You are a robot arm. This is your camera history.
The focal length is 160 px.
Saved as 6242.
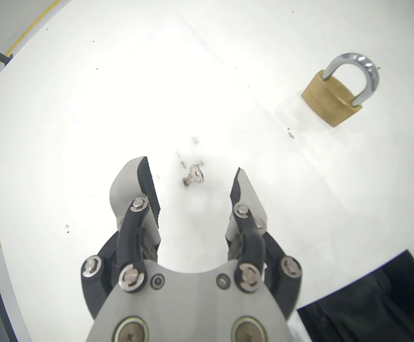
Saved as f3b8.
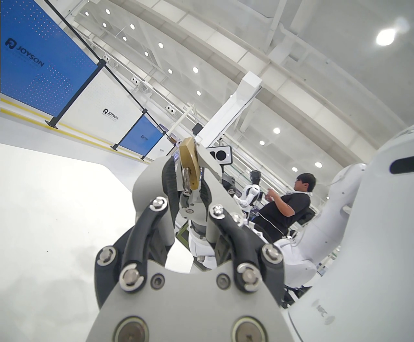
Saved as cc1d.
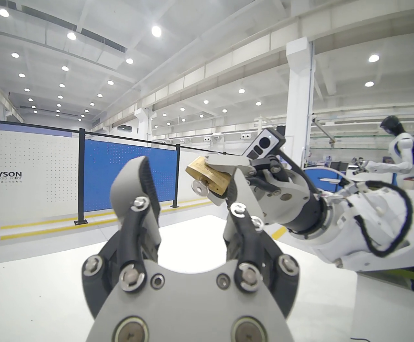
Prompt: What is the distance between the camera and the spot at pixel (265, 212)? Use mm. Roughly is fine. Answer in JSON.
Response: {"answer_mm": 186}

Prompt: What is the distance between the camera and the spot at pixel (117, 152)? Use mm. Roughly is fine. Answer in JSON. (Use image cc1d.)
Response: {"answer_mm": 2087}

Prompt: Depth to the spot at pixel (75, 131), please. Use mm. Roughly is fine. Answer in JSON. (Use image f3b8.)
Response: {"answer_mm": 2435}

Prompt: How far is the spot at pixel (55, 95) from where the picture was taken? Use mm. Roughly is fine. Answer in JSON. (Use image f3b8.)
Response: {"answer_mm": 1816}

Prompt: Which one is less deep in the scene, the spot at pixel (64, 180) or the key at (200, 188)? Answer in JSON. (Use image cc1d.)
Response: {"answer": "key at (200, 188)"}

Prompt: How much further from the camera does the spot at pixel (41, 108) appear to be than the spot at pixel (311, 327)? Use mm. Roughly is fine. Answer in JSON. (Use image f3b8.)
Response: {"answer_mm": 1606}

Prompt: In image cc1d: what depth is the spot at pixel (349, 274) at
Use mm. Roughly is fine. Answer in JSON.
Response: {"answer_mm": 396}

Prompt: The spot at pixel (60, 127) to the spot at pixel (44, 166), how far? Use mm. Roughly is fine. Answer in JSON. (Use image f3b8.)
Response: {"answer_mm": 2394}

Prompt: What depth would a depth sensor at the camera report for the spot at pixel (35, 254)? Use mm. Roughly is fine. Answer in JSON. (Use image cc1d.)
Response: {"answer_mm": 1169}

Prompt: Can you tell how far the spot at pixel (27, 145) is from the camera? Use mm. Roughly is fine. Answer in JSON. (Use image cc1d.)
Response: {"answer_mm": 1453}

